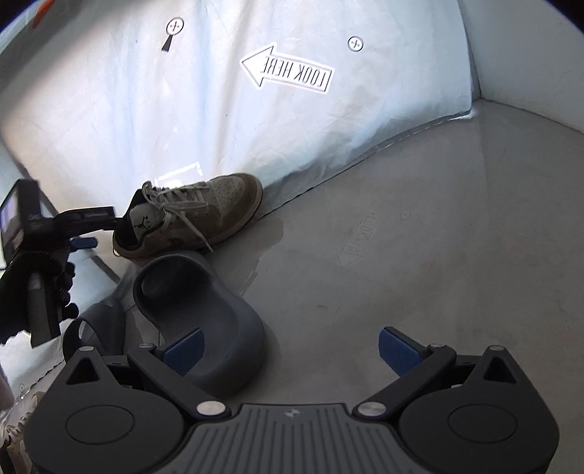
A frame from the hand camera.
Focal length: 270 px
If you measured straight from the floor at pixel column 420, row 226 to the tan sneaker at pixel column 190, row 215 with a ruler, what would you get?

Estimated: 285 mm.

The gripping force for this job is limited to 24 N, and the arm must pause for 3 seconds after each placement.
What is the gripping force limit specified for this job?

The gripping force limit specified for this job is 24 N.

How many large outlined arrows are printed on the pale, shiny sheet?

One arrow.

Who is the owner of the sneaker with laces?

The owner of the sneaker cannot be determined from the photo.

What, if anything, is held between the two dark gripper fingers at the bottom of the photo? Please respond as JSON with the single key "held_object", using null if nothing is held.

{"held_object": null}

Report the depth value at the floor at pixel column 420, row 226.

That's 272 mm.

